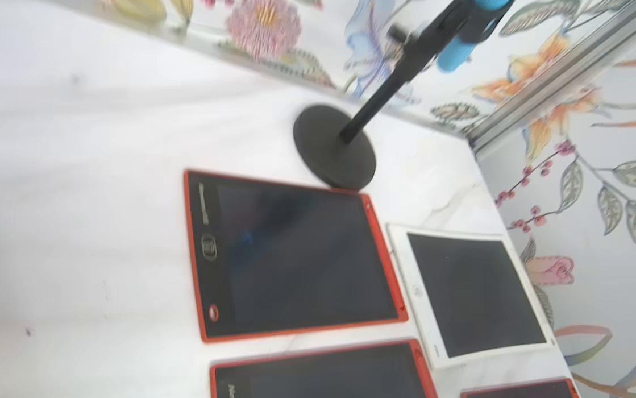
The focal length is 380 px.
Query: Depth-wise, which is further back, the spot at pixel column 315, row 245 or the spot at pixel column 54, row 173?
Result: The spot at pixel column 315, row 245
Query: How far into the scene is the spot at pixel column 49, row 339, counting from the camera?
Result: 21.0 cm
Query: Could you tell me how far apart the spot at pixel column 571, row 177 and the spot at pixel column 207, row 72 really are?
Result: 56.7 cm
